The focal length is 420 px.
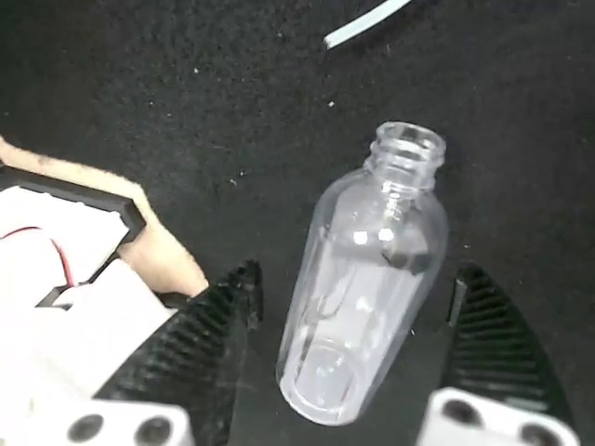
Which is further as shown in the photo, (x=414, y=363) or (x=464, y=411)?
(x=414, y=363)

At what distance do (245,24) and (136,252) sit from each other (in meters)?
0.110

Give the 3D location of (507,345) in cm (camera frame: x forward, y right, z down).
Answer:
(9.3, 4.7, 2.8)

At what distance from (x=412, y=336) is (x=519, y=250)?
62 millimetres

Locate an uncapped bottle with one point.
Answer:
(367, 306)

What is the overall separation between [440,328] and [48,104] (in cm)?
17.9

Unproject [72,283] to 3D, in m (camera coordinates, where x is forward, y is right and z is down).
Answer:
(0.184, -0.096, 0.028)

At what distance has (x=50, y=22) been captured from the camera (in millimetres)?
140

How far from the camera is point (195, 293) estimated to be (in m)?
0.195

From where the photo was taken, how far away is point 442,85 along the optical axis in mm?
126

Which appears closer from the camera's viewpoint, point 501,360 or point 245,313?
point 501,360

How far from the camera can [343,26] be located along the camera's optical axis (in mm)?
124

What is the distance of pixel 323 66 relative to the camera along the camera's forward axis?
13.1 centimetres

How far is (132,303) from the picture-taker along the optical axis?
0.168m

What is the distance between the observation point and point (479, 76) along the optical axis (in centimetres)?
12.4

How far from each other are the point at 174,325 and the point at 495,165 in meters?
0.108

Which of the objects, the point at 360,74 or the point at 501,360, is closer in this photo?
the point at 501,360

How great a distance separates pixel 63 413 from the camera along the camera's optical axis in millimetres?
76
